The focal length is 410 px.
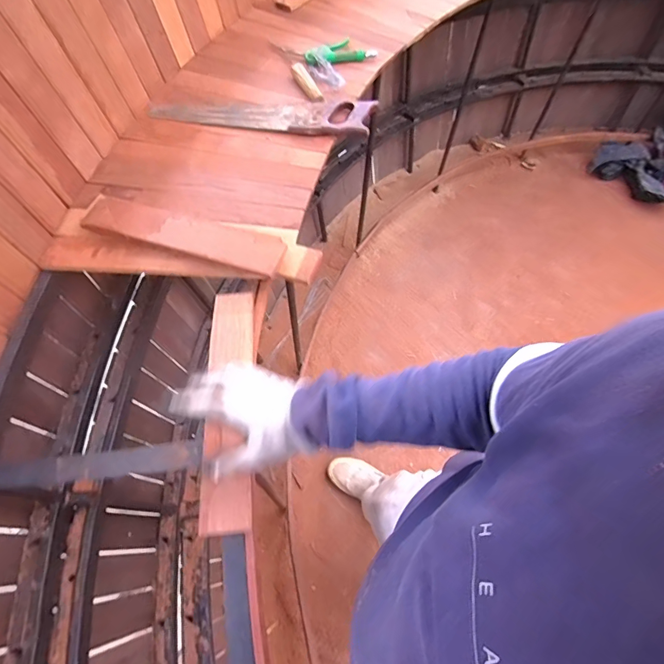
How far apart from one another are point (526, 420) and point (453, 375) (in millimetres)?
174

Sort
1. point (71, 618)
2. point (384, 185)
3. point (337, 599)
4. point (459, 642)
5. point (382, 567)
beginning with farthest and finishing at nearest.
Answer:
point (384, 185) → point (337, 599) → point (71, 618) → point (382, 567) → point (459, 642)

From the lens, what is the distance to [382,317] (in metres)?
1.586

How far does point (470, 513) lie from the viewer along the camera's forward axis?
10.16 inches

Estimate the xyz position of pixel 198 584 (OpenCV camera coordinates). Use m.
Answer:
(-0.313, 0.590, 0.956)

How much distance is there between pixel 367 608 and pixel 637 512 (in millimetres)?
281

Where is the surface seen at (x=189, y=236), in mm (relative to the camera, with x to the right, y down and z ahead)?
(-227, -153, 652)

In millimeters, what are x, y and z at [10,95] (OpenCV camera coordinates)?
(-485, -357, 617)

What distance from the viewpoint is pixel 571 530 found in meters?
0.193

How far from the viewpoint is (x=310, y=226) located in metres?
1.666

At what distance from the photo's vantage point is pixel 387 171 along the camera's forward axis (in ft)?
6.208

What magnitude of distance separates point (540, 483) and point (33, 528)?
0.803 m

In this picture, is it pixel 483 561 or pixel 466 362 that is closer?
pixel 483 561

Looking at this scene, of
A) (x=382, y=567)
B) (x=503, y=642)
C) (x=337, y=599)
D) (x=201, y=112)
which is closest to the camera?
(x=503, y=642)

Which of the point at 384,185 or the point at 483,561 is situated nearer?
the point at 483,561

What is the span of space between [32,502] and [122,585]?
25.7cm

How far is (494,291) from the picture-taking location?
164.6 cm

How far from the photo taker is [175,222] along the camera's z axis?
0.671m

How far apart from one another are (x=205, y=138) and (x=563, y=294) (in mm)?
1439

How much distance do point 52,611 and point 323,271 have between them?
1.292 metres

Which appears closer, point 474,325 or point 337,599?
point 337,599

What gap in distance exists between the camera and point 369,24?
3.454ft

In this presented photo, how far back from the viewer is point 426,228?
1781mm
